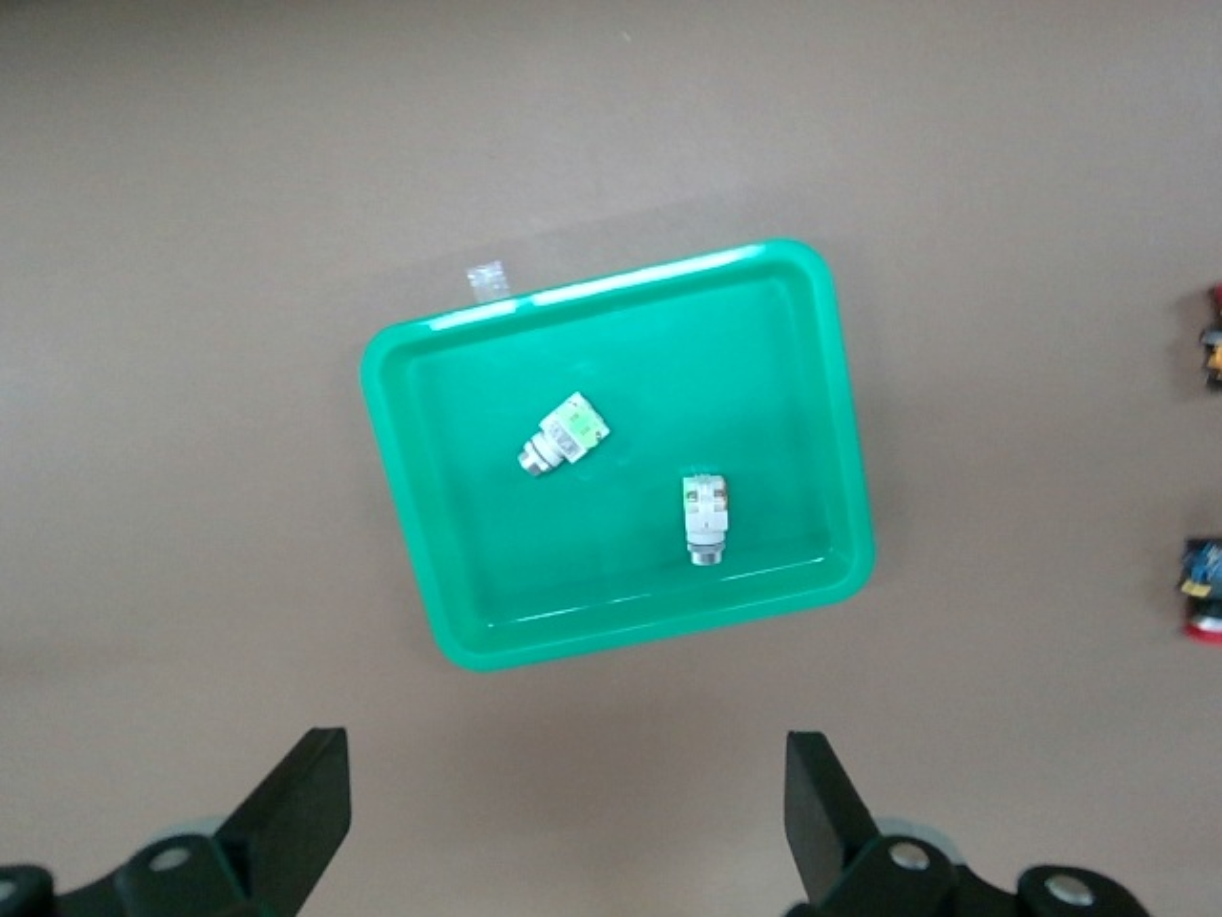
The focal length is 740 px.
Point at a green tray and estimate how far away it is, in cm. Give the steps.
Position in the image: (764, 363)
Opposite edges: (398, 510), (855, 410)
Span in the image = √((855 - 398)² + (510 - 410)²) = 468 px
Real span ≈ 32.9 cm
Depth = focal length × real span / span in the image = 740 × 32.9 / 468 = 52.0 cm
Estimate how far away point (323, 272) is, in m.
0.524
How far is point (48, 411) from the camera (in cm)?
54.9
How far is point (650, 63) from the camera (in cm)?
49.1
